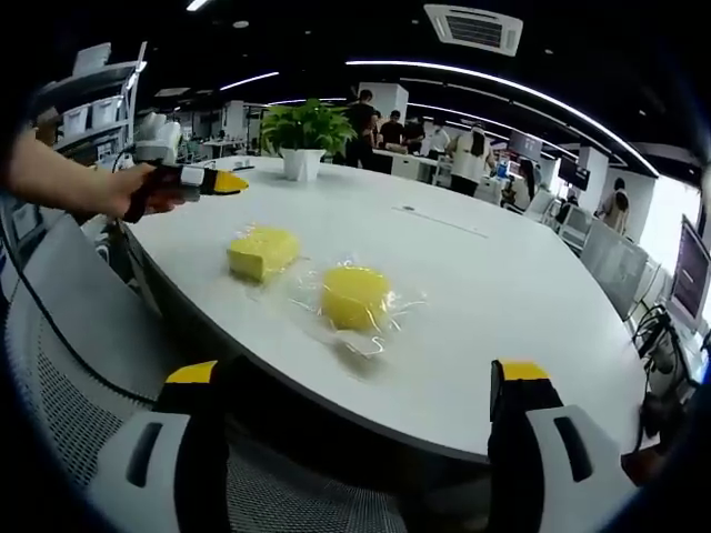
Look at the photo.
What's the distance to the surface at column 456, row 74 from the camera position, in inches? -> I'd estimate 127.7 inches.
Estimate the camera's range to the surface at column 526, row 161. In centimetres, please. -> About 211.1 centimetres.
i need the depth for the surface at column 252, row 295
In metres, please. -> It's roughly 0.277 metres from the lens.
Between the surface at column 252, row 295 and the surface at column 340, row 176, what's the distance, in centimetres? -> approx 84.6 centimetres
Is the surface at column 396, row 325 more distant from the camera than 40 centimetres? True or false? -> false
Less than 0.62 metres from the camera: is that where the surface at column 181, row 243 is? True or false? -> true
